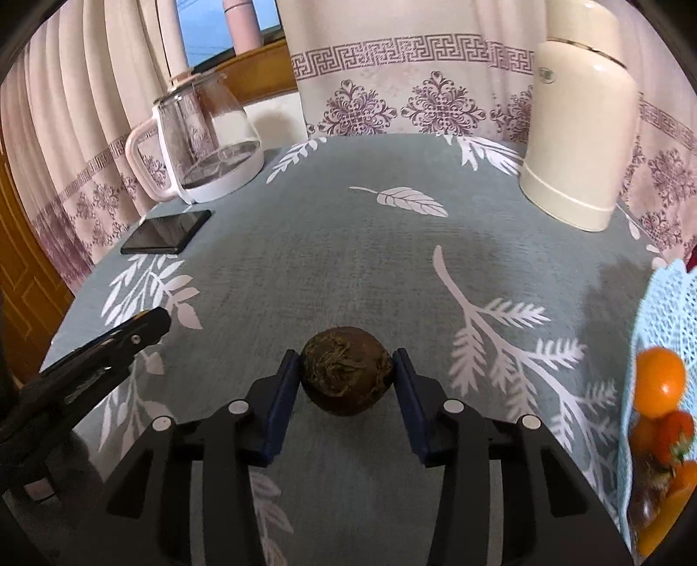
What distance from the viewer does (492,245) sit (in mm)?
187

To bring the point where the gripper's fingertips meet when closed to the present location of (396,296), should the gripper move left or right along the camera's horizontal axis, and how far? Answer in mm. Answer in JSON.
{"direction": "right", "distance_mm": 32}

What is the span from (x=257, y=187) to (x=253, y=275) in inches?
7.00

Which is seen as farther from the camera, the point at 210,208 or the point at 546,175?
the point at 210,208

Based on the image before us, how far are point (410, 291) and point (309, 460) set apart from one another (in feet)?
0.393

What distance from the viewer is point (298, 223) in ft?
0.819

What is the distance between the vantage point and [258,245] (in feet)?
0.783

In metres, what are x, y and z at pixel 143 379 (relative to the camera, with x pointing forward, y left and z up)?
(0.159, 0.161, -0.074)

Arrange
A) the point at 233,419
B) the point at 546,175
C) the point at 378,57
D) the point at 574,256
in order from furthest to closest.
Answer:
the point at 378,57
the point at 546,175
the point at 574,256
the point at 233,419

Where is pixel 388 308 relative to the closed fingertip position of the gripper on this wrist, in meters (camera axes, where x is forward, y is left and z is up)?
(0.040, -0.026, 0.023)

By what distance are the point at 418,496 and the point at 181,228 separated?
1.150 ft

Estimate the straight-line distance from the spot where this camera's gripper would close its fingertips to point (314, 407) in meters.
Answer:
0.035

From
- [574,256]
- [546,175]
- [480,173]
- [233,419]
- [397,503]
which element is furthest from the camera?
[480,173]

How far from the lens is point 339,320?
0.170m

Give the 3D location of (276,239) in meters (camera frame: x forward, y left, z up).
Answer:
(0.239, 0.063, 0.044)

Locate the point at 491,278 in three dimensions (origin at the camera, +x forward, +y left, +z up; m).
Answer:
(0.166, -0.101, 0.006)

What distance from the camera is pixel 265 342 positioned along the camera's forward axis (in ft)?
0.555

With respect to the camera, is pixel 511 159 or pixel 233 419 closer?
pixel 233 419

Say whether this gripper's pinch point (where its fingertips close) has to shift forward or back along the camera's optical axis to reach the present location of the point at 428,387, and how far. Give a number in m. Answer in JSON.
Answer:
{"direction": "back", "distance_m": 0.042}

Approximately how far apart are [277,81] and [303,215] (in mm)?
386

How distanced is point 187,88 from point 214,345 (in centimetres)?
33.3

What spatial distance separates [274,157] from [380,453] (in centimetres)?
43.7

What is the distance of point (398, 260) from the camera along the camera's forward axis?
0.193 meters

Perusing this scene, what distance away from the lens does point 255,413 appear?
0.074 meters

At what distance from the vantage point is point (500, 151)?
29.7cm

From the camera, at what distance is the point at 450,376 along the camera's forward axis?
0.132 m

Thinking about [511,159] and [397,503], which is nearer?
[397,503]
